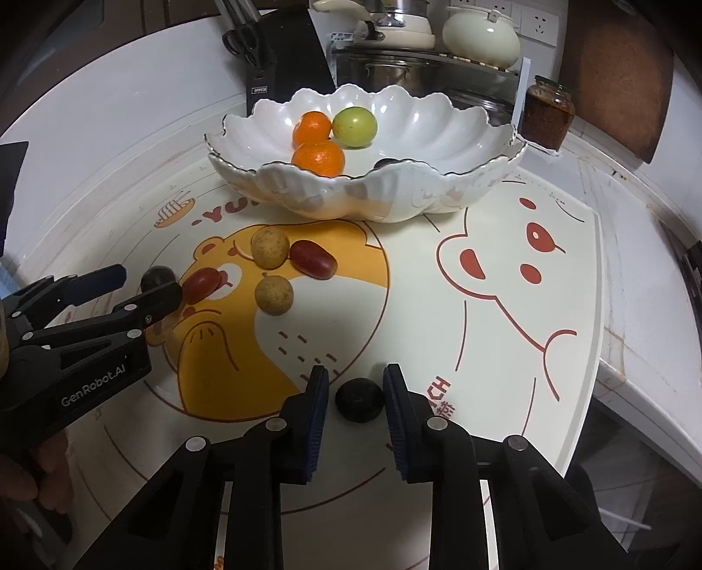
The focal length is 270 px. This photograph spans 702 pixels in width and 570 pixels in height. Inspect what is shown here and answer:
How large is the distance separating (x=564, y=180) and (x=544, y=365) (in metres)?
0.34

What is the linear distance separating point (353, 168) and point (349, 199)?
0.12 meters

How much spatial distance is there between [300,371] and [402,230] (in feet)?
0.41

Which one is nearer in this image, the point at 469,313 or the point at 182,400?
the point at 182,400

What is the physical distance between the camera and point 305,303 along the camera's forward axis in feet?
0.52

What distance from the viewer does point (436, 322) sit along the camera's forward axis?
149mm

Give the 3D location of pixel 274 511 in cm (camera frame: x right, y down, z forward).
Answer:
(-1.8, 4.8, 4.6)

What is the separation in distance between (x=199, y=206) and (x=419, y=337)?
0.792 feet

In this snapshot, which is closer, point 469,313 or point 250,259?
point 469,313

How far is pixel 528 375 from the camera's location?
127mm

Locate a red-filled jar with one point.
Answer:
[550, 112]

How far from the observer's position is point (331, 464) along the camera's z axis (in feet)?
0.35

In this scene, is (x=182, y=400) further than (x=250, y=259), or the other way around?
(x=250, y=259)

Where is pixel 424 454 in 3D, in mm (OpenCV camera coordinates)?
(20, 44, 68)

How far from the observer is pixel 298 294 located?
0.16 m

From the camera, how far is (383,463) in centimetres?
10.6

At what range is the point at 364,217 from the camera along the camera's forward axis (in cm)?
17.0

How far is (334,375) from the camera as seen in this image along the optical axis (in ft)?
0.43
